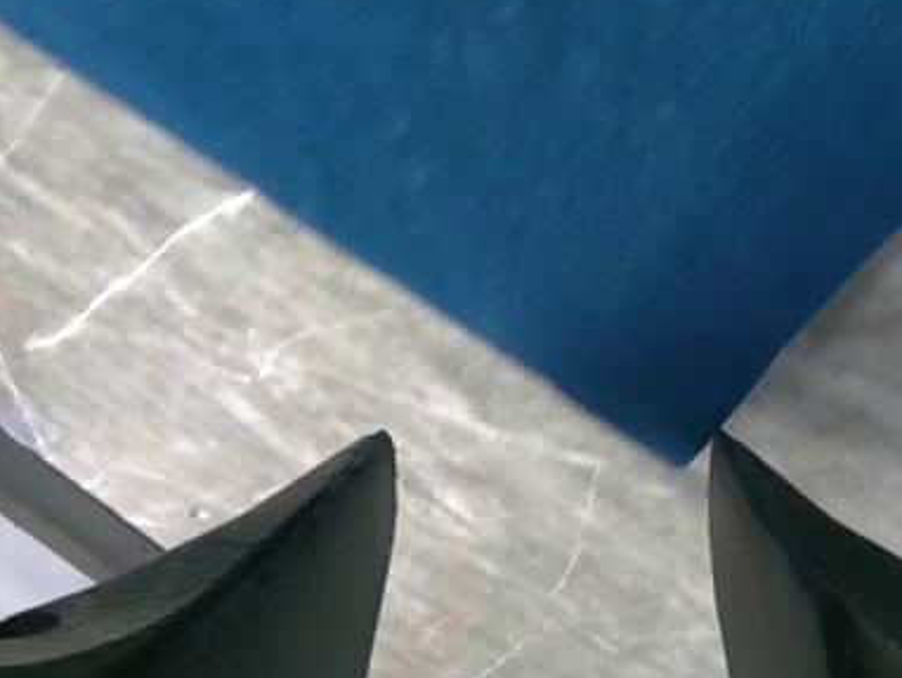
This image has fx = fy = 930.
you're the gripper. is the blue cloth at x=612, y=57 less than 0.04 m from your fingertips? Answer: no
